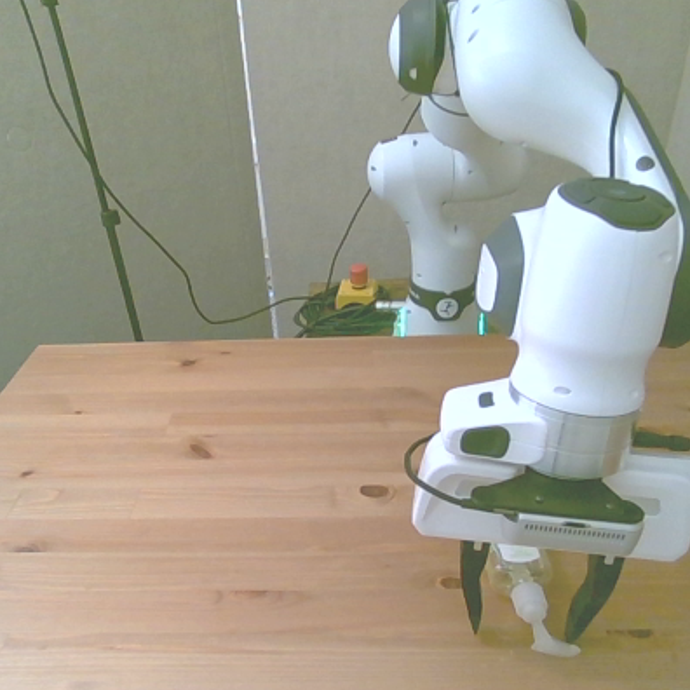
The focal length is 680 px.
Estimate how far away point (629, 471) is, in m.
0.46
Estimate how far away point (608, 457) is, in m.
0.44
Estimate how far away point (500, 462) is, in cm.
46.2
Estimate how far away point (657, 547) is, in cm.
48.4
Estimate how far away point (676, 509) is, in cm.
47.0
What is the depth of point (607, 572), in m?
0.51
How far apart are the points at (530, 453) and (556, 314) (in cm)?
9.4
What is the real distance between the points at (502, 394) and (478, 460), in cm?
4.9
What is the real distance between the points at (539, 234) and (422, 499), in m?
0.20
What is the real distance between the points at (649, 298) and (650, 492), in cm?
14.8
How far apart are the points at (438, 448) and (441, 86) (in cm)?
47.5
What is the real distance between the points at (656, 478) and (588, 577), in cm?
10.2
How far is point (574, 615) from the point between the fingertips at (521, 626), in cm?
4.2
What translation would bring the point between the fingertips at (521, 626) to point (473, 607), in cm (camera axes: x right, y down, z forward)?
-4.2, -2.0, -1.5
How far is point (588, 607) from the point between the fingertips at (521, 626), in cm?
5.8
